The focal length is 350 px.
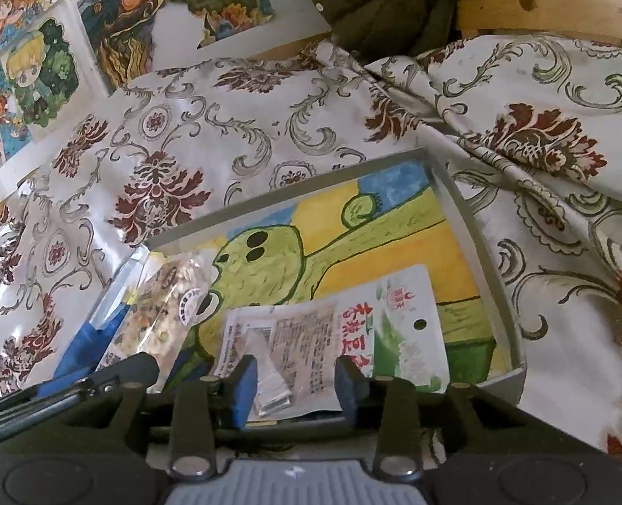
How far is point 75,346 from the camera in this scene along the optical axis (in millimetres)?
282

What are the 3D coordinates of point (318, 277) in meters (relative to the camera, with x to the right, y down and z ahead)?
(0.006, 0.020, 0.281)

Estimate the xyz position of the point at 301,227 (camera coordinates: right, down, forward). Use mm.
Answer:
(-10, -24, 346)

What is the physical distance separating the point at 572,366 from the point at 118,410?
0.199 metres

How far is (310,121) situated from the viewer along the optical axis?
490 millimetres

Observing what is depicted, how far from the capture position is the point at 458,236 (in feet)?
0.796

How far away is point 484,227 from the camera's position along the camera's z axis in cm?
23.9

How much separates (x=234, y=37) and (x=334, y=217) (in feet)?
2.707

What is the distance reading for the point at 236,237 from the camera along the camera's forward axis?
1.257 feet

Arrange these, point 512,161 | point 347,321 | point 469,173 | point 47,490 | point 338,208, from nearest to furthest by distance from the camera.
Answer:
point 47,490 → point 347,321 → point 512,161 → point 469,173 → point 338,208

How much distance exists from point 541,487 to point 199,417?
0.071 m

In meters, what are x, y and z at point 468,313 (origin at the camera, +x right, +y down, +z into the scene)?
(0.095, 0.035, 0.195)

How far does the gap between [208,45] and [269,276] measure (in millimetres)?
867

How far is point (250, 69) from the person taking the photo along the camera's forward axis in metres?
0.591

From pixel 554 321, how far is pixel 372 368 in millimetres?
112

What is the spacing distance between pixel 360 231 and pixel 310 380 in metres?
0.152

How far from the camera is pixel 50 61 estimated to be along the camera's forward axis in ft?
2.437

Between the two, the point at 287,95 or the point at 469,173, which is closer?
the point at 469,173

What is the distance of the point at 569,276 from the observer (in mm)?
179

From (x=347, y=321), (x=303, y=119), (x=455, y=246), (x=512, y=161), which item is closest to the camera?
(x=347, y=321)

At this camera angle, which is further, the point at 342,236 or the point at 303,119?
the point at 303,119

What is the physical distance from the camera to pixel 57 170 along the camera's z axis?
58.2 cm

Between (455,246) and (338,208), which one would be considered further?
(338,208)
